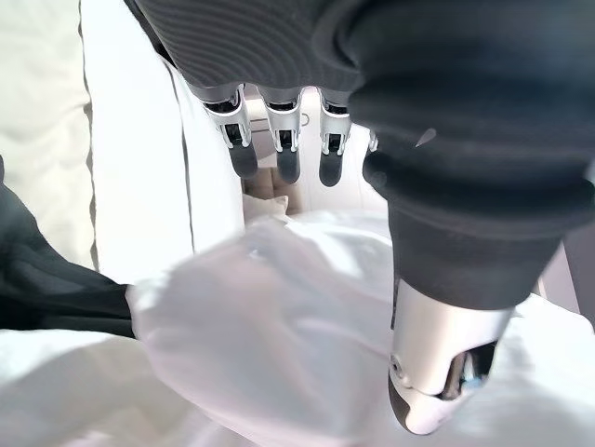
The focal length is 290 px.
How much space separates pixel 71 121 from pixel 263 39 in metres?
0.595

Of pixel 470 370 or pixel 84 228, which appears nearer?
pixel 470 370

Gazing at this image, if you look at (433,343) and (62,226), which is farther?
(62,226)

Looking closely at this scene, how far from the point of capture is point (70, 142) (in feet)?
1.581

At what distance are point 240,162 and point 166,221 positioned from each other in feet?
2.220

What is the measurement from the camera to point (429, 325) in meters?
0.063

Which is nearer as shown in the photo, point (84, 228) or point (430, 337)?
point (430, 337)

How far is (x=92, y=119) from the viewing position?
544mm

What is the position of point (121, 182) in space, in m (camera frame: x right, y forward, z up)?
(-0.377, 0.600, 0.117)

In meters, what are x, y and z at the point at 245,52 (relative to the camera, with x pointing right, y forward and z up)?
(-0.014, 0.069, 0.044)

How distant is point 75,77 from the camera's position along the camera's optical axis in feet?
1.700

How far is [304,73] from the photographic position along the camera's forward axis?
7.1 centimetres

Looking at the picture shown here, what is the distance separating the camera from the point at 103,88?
59.6 centimetres

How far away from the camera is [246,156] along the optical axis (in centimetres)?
17.5

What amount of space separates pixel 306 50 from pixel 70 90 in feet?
2.079

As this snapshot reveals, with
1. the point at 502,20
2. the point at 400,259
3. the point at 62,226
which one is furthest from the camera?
the point at 62,226

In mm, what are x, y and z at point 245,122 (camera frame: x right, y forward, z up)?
(-30, 149, 60)

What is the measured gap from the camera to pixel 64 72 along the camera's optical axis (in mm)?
493

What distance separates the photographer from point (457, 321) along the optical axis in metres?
0.059

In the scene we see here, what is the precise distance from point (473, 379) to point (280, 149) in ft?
0.508

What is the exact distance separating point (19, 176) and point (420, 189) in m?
0.525

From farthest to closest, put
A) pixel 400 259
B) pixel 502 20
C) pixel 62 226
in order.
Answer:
pixel 62 226 → pixel 400 259 → pixel 502 20
